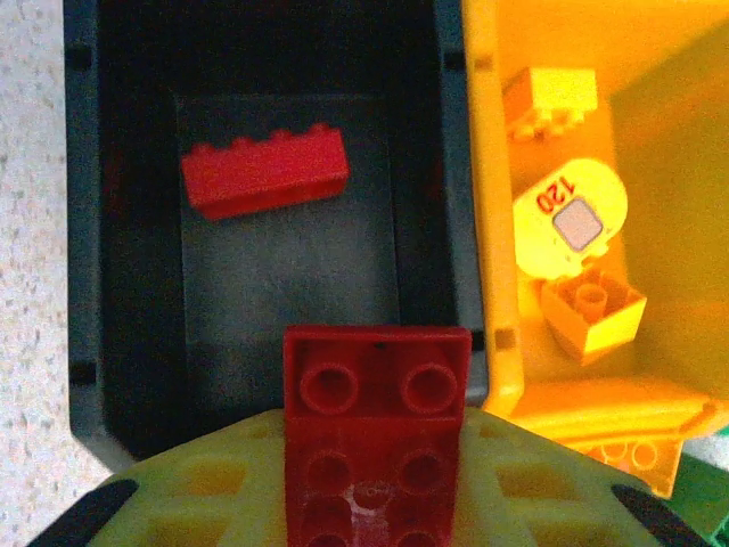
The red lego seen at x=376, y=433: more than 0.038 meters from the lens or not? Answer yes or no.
Yes
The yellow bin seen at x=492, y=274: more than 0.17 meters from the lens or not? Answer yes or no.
No
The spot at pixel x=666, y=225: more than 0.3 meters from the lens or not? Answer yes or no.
No
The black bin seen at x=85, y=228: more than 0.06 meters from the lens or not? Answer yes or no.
Yes
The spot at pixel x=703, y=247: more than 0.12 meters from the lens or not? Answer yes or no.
Yes
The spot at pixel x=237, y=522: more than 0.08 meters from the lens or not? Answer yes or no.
No
